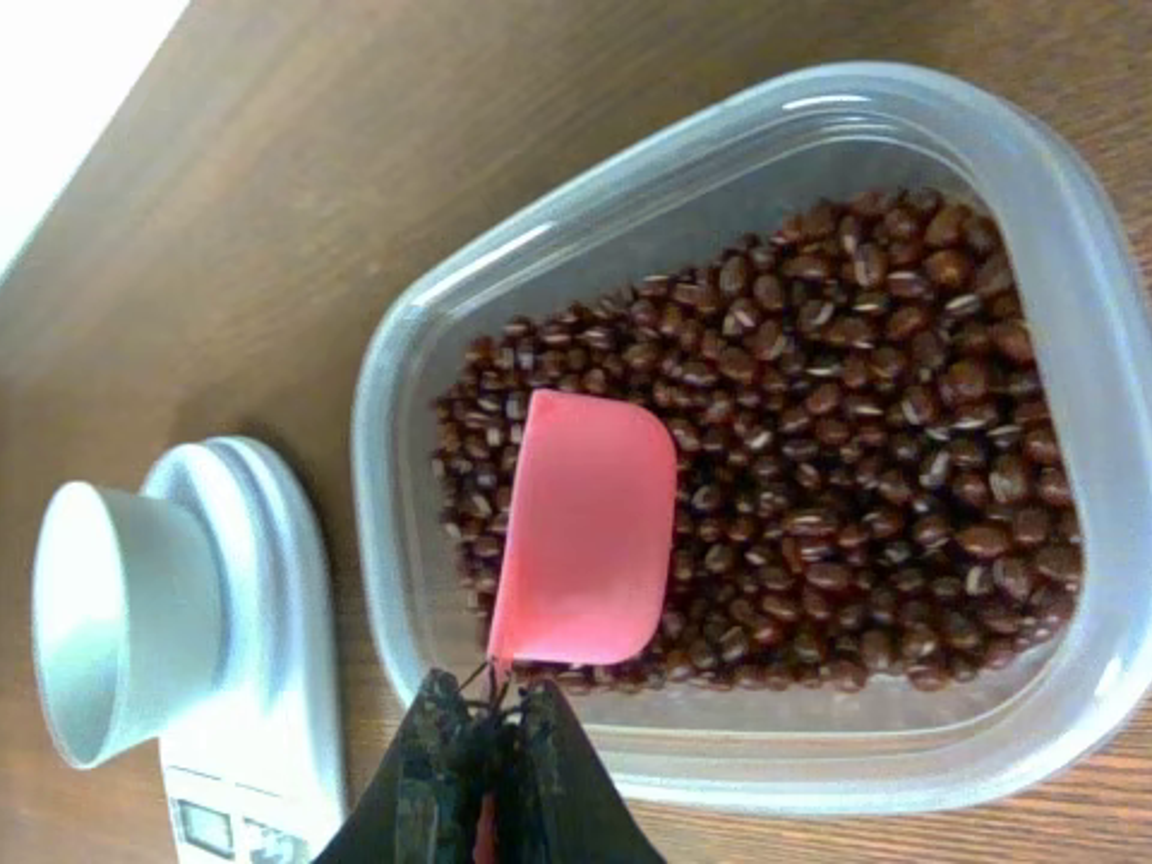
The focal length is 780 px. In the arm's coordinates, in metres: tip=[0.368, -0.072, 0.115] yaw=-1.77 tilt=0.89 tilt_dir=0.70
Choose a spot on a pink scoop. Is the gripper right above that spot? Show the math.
Pink scoop: pixel (591, 514)
Where the gripper would land: (795, 632)
Offset right in the picture ≈ 0.002 m
Offset up in the picture ≈ 0.024 m
Picture right, in the arm's axes = (cos(yaw), sin(yaw)) = (cos(-1.77), sin(-1.77)) = (-0.198, -0.980)
Picture up, in the arm's axes = (-sin(yaw), cos(yaw)) = (0.980, -0.198)
Move = offset right × picture right + offset up × picture up = 0.002 × (-0.198, -0.980) + 0.024 × (0.980, -0.198) = (0.023, -0.007) m
Goal = tip + move = (0.368, -0.072) + (0.023, -0.007) = (0.391, -0.079) m
Length of the move = √(0.023² + (-0.007)²) = 0.024 m
Lined up (within 0.02 m)? 0.024 ≥ 0.02, so no
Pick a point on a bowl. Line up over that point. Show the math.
Bowl: pixel (841, 130)
Where the gripper would land: (795, 632)
Offset right in the picture ≈ 0.023 m
Offset up in the picture ≈ 0.084 m
Picture right, in the arm's axes = (cos(yaw), sin(yaw)) = (cos(-1.77), sin(-1.77)) = (-0.198, -0.980)
Picture up, in the arm's axes = (-sin(yaw), cos(yaw)) = (0.980, -0.198)
Move = offset right × picture right + offset up × picture up = 0.023 × (-0.198, -0.980) + 0.084 × (0.980, -0.198) = (0.078, -0.039) m
Goal = tip + move = (0.368, -0.072) + (0.078, -0.039) = (0.446, -0.111) m
Length of the move = √(0.078² + (-0.039)²) = 0.087 m
Already lined up (within 0.02 m)? 0.087 ≥ 0.02, so no
